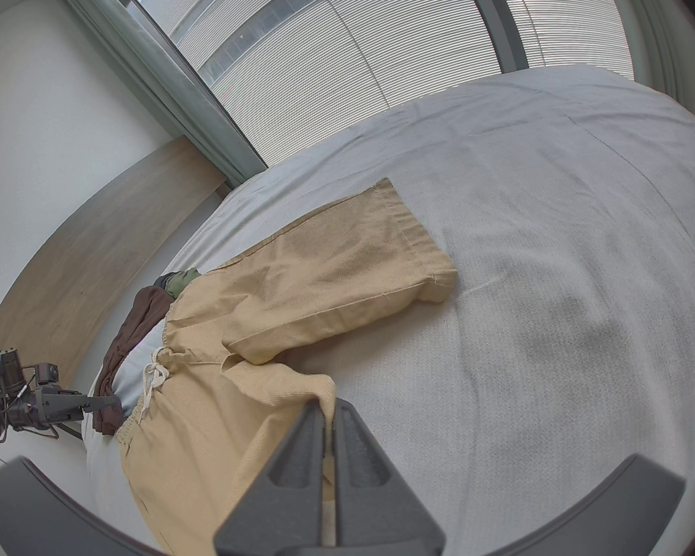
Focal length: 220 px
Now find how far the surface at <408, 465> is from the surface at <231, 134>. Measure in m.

Estimated: 1.390 m.

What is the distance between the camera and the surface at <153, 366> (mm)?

Somewhere near 257 mm.

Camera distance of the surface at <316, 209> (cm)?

It's 35.3 cm away.

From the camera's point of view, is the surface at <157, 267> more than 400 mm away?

yes

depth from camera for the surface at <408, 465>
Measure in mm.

100 mm.

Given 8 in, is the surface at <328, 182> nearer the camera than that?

no

